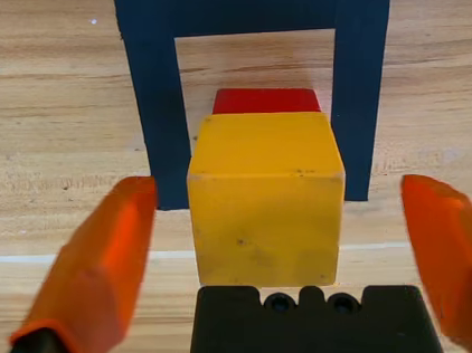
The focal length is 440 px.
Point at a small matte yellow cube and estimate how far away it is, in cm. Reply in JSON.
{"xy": [265, 179], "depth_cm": 10.9}
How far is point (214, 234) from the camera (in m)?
0.12
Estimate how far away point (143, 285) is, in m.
0.24
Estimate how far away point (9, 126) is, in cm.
18.9
